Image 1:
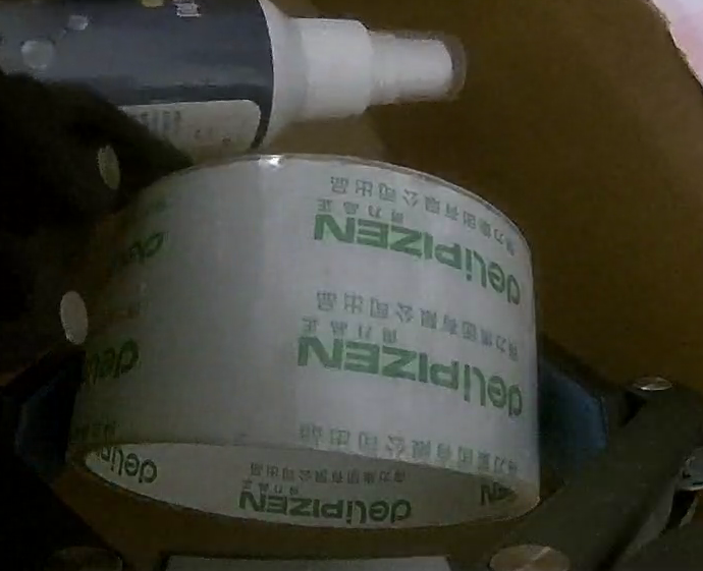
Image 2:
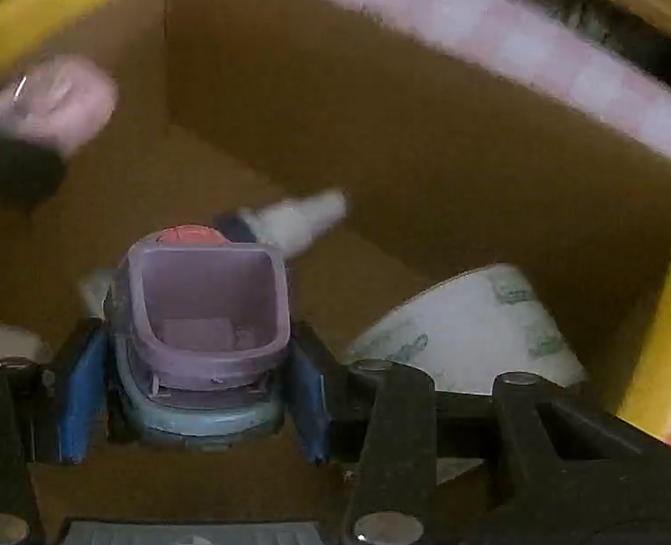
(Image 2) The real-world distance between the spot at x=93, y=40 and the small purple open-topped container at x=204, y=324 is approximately 15.5 cm.
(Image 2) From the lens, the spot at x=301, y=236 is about 27.0 cm away.
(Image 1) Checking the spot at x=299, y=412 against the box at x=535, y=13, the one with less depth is the spot at x=299, y=412.
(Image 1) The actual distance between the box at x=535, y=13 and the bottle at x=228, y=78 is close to 6.7 cm.
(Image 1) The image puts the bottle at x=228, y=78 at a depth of 13.5 cm.
